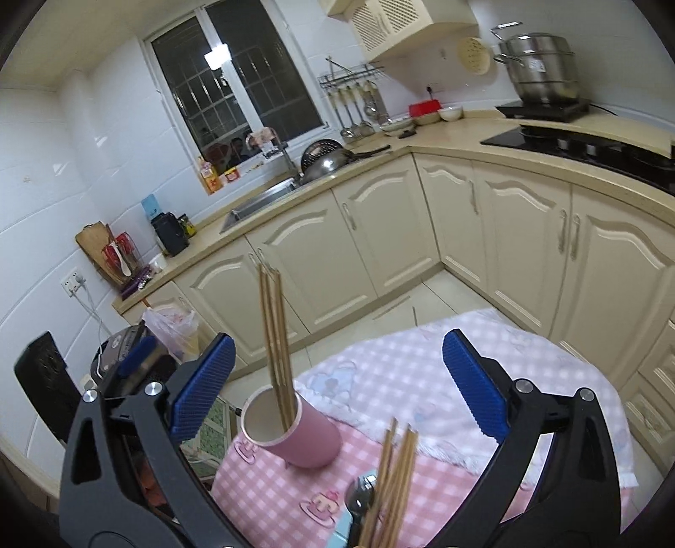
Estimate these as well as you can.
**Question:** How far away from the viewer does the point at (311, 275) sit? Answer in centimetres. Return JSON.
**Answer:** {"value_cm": 125.7}

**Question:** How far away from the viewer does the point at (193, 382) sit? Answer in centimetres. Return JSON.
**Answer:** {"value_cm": 7.3}

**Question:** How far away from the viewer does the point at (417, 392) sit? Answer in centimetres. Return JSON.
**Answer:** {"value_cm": 30.3}

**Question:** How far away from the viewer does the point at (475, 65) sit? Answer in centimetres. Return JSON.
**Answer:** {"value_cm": 93.5}

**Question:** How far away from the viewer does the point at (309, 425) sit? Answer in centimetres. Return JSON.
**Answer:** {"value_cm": 23.5}

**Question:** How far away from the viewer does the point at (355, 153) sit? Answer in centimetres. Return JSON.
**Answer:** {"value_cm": 124.7}

